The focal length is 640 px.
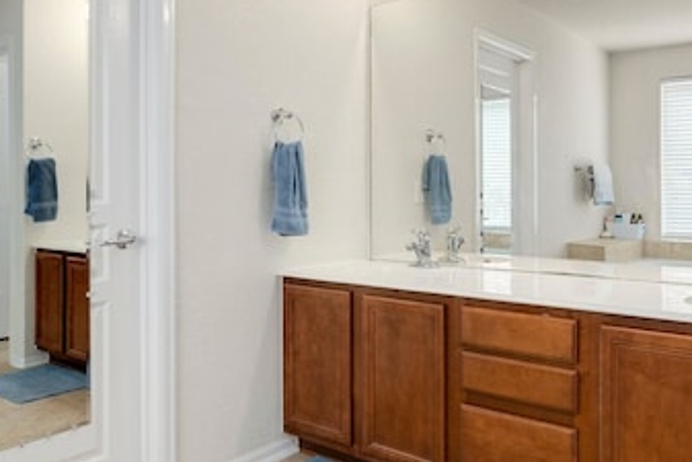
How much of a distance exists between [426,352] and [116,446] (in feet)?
3.71

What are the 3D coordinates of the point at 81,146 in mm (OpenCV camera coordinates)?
(-887, -290, 2218)

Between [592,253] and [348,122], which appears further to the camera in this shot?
[348,122]

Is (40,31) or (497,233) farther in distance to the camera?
(497,233)

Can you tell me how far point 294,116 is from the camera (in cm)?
275

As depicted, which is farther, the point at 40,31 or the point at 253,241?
the point at 253,241

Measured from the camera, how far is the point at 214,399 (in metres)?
2.54

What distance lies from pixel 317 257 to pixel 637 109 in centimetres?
148

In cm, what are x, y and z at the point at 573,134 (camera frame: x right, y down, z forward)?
(92, -39, 246)

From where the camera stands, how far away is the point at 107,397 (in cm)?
231

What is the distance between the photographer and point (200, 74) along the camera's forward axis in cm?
240

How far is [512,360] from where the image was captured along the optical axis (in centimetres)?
208

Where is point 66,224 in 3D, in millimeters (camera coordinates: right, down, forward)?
(-921, -27, 2205)

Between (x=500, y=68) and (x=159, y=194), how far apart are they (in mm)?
1469

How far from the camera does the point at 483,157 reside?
2754 mm

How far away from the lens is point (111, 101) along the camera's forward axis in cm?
225

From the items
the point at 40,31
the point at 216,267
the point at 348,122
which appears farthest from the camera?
the point at 348,122

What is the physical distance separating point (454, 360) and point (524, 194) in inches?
32.3

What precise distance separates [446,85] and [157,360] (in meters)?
1.66

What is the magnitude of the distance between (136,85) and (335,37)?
39.5 inches

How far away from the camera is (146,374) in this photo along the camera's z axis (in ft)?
7.75

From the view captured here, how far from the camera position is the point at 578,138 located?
245cm

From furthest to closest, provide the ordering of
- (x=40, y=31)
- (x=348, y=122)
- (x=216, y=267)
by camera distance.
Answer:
(x=348, y=122) → (x=216, y=267) → (x=40, y=31)
